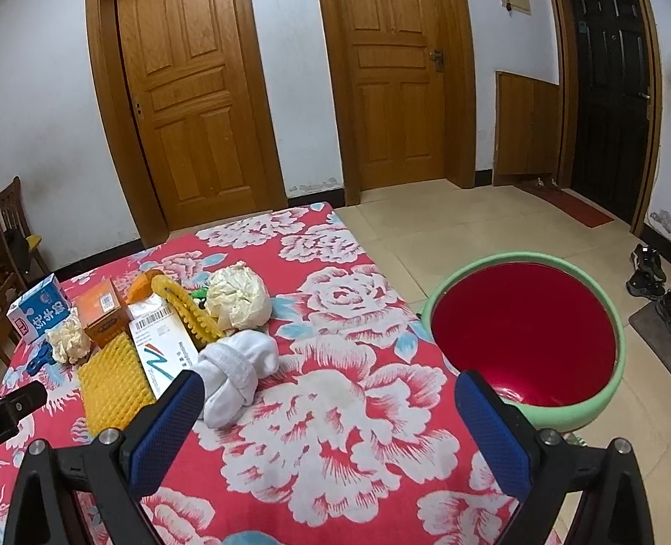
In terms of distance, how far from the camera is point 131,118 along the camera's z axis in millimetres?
1449

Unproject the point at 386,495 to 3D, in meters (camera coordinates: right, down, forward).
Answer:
(0.030, 0.127, 0.139)

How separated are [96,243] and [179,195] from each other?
0.69 m

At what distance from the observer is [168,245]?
18.21 inches

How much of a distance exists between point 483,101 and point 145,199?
7.722 ft

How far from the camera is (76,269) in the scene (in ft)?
5.34

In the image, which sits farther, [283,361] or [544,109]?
[544,109]

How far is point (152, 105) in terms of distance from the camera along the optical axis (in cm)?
147.3

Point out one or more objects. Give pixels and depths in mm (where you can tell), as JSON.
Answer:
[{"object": "dark door", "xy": [612, 90]}, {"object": "red mat", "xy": [575, 207], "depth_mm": 1694}]

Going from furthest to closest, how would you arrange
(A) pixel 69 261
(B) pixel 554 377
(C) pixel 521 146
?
(C) pixel 521 146 > (A) pixel 69 261 > (B) pixel 554 377

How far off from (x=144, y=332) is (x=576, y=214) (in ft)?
7.70

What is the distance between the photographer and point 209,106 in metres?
1.57

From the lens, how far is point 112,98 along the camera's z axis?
1185 mm

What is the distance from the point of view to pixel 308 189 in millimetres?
1807

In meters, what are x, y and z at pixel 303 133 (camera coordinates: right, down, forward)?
(-0.179, -0.792, 1.603)

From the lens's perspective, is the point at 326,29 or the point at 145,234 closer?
the point at 326,29

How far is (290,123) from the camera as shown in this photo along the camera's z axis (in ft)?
5.10

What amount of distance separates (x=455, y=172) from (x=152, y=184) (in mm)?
2169
